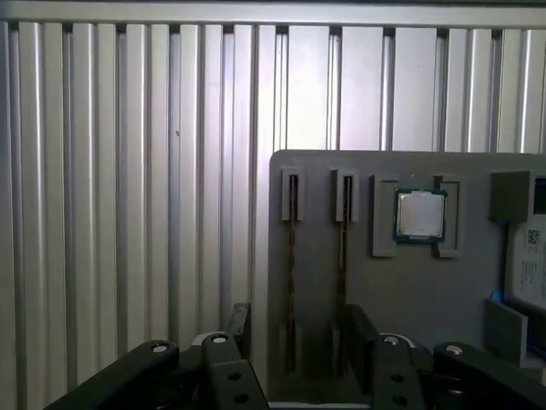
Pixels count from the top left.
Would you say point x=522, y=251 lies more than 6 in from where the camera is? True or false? True
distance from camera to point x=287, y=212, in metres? About 0.237 m
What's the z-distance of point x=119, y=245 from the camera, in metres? About 0.255 m
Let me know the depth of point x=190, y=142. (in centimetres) About 25.0 cm
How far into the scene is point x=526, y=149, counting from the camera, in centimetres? About 24.6 cm
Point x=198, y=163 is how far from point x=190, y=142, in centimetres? About 1.7 cm
